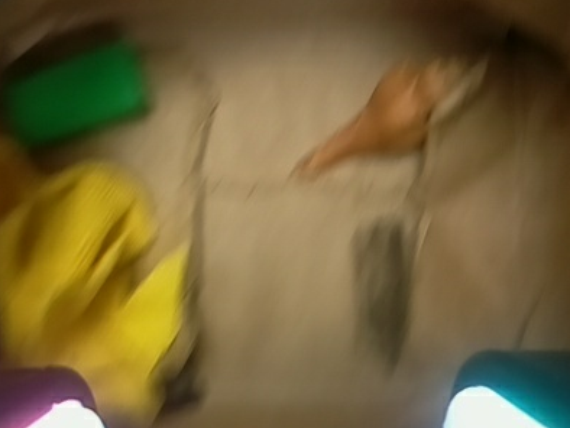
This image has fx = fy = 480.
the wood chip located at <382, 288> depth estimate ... 9in.
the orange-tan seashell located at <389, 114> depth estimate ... 8in.
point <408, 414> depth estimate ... 9in.
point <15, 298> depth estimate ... 6in.
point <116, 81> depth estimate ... 8in.
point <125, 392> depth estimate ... 8in.
